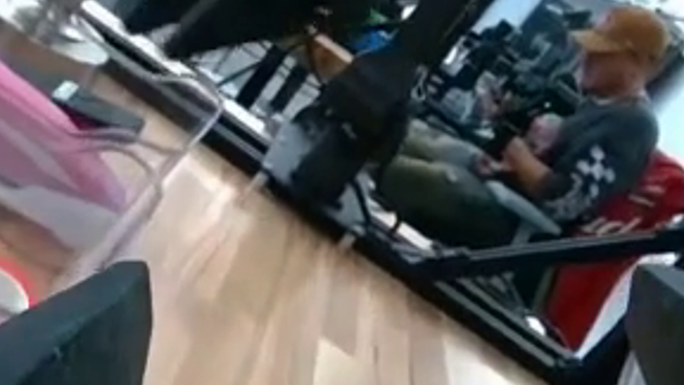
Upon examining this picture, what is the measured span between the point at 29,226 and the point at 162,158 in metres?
0.195

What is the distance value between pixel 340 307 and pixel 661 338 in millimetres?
539

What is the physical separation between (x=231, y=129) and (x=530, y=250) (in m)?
0.345

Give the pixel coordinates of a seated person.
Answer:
(578, 129)

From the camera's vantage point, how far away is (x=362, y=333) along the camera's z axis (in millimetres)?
616

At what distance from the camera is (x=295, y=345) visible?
1.763 feet

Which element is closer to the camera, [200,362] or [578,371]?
[200,362]

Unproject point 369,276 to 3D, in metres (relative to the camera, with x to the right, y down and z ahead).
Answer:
(0.024, 0.077, 0.716)

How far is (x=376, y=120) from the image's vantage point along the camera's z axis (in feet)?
2.460

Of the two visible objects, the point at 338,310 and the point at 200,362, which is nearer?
the point at 200,362

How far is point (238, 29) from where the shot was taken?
0.412 metres

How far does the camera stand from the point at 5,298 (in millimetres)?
365

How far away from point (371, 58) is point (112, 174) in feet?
1.122

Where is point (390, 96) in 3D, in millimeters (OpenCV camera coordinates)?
(46, -93, 741)

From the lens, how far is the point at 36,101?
443 millimetres

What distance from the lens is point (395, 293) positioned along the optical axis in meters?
0.728

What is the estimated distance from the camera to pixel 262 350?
50.5 cm
